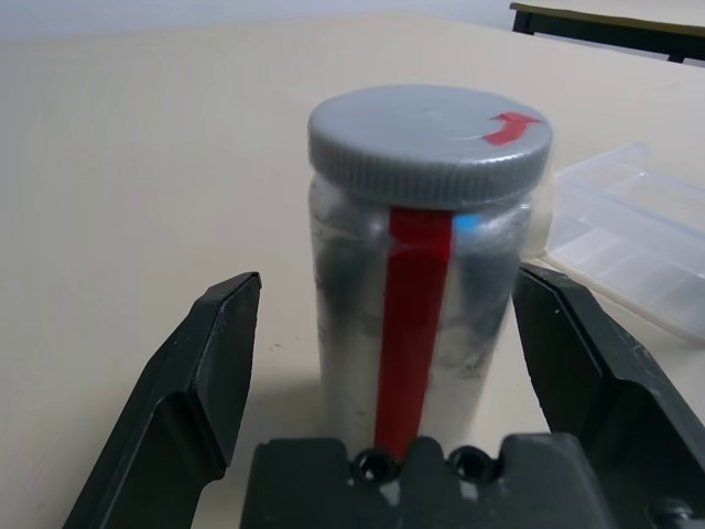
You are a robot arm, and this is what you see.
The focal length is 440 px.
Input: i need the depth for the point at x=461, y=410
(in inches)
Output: 4.7
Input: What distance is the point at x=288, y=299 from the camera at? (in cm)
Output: 21.0
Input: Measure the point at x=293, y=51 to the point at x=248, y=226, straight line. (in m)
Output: 0.457
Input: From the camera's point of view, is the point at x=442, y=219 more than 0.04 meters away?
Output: Yes
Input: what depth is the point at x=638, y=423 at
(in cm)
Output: 7.3
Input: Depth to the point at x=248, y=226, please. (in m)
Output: 0.259
